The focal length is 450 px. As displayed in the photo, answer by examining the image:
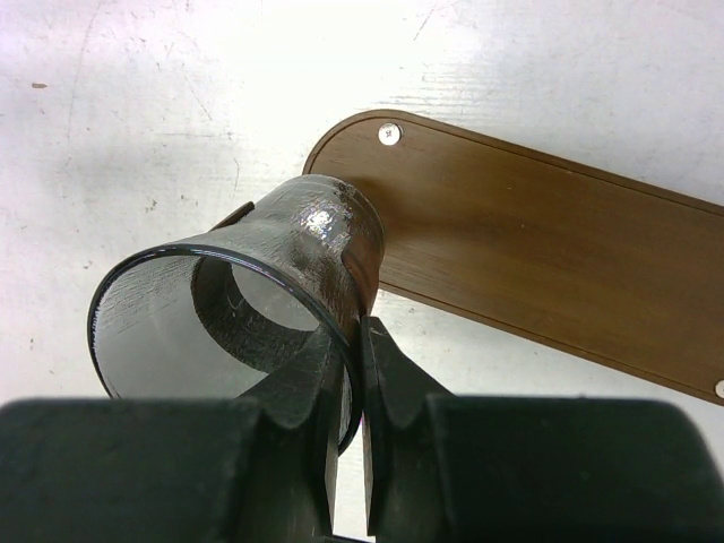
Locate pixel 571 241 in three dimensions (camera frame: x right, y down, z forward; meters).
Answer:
(0.114, -0.015, 0.239)

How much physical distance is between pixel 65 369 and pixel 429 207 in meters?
0.342

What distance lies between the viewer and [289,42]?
26.6 centimetres

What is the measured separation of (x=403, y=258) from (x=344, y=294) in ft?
0.445

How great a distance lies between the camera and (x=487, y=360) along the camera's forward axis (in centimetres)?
29.5

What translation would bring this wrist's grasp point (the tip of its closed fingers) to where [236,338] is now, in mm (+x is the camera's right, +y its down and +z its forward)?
(-46, 9, 28)

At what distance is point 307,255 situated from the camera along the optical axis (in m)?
0.130

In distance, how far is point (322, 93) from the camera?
10.65 inches

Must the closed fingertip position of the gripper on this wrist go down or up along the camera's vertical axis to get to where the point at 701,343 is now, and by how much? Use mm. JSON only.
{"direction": "down", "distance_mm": 21}

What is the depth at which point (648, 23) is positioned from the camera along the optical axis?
0.226 metres

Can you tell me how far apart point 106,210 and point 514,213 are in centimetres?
28.4

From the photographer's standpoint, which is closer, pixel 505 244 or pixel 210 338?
pixel 210 338

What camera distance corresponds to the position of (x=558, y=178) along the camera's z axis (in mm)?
231

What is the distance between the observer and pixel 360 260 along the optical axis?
0.161 meters

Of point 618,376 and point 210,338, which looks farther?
point 618,376

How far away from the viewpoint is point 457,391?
1.004ft

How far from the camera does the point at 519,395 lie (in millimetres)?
296

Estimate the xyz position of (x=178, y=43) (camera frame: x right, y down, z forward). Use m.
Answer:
(-0.115, -0.144, 0.281)

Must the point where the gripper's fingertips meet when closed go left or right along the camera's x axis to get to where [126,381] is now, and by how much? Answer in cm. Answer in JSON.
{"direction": "left", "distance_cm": 7.0}

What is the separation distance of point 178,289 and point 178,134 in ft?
0.604

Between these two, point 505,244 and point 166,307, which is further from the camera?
point 505,244

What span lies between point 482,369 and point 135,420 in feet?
0.947

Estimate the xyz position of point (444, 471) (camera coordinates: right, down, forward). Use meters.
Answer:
(0.006, 0.015, 0.032)

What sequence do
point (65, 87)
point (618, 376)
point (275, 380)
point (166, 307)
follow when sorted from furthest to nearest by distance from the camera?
point (65, 87) > point (618, 376) > point (166, 307) > point (275, 380)

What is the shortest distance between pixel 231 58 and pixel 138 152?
0.094 m

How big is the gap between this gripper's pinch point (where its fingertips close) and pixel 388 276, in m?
0.121

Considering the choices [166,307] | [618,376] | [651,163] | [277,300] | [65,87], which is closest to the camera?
[166,307]
